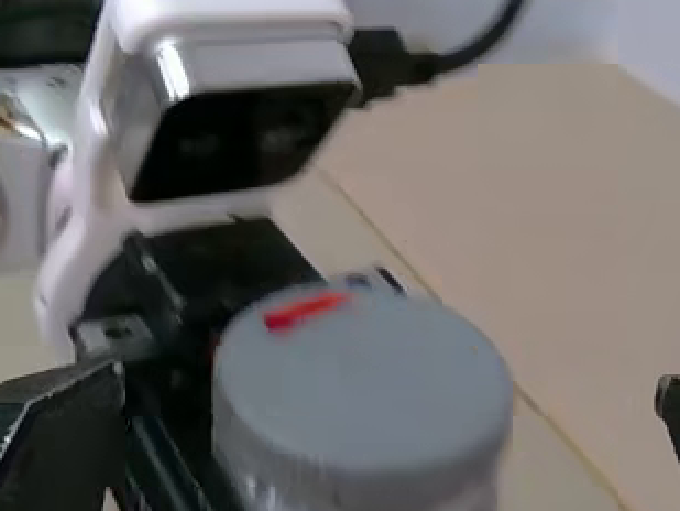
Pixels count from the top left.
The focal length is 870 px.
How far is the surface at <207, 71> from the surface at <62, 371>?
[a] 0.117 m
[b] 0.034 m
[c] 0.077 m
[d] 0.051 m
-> [c]
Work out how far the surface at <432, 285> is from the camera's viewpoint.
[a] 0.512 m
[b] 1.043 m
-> [a]
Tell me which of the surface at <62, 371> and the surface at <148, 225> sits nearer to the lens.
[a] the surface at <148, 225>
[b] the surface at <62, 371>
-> [b]
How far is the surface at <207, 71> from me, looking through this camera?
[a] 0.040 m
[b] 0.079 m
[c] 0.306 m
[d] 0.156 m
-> [d]
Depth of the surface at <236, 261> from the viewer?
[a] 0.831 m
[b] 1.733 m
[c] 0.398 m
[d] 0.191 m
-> [d]
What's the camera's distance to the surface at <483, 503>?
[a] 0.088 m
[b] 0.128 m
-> [b]
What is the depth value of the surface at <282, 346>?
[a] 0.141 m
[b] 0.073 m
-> [a]
